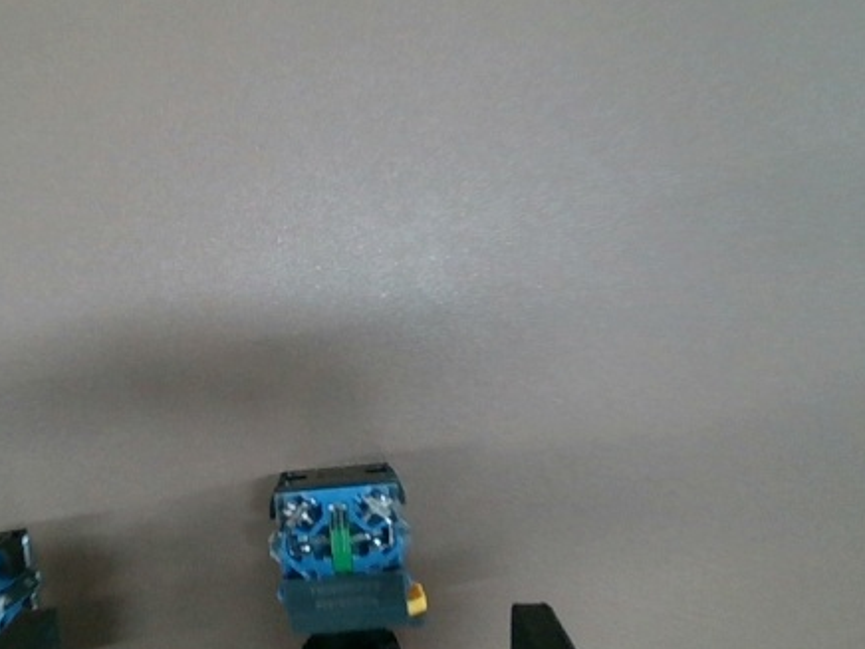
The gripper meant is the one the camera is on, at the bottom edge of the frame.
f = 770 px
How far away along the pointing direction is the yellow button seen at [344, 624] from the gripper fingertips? Something like 1.3 inches.
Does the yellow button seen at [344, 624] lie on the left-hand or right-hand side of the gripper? My answer: right.
